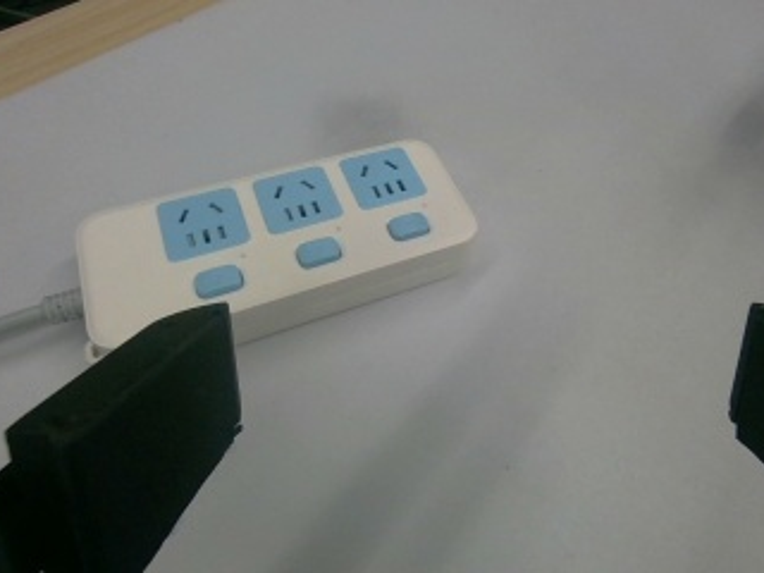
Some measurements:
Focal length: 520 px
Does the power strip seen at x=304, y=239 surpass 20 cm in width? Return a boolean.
False

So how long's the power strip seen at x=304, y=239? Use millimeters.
164 mm.

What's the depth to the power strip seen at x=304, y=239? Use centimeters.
22.5 cm.

